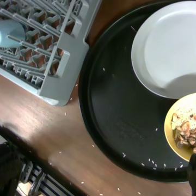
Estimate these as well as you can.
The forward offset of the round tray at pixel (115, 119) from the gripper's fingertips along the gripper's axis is 27.4 cm.
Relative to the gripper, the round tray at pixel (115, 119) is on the right.
